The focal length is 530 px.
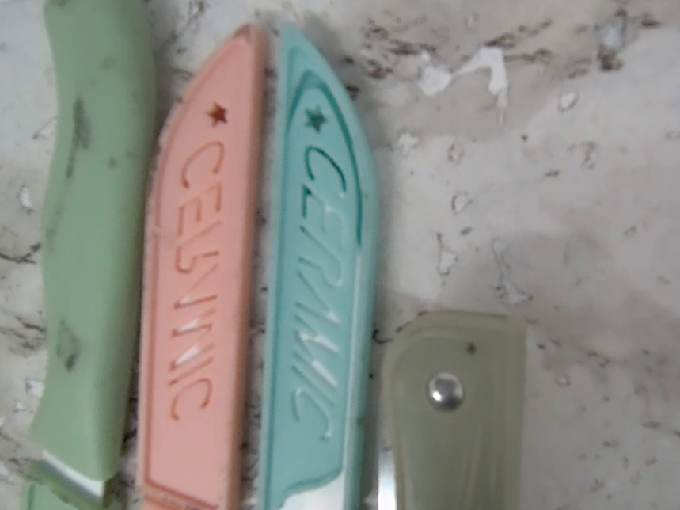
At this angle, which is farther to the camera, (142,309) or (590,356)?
(142,309)

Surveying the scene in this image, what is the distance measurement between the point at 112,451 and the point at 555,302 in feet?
0.303

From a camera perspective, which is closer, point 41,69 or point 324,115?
point 324,115

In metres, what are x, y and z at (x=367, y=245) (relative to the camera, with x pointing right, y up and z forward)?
(0.006, 0.001, 0.098)

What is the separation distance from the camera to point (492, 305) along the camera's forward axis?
0.313ft

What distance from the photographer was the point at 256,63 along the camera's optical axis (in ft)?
0.339

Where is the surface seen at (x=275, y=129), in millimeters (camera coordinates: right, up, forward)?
(-11, 22, 108)

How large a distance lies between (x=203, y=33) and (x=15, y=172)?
49 millimetres

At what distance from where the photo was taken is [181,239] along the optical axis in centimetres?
10.8

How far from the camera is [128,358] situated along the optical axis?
11.3cm

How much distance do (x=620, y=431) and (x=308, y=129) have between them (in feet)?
0.251

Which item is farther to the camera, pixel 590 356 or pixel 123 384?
pixel 123 384

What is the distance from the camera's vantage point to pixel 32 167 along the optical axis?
12.5 cm

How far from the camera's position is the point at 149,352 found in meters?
0.109

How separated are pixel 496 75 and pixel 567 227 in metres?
0.028

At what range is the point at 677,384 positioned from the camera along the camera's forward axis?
0.279 ft

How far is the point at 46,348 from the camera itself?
0.126 meters

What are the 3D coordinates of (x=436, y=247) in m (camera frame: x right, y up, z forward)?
(0.019, 0.001, 0.098)

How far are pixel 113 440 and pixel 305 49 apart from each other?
0.081 m

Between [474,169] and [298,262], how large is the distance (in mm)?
36

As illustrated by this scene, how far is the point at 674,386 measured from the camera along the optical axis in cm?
8.5
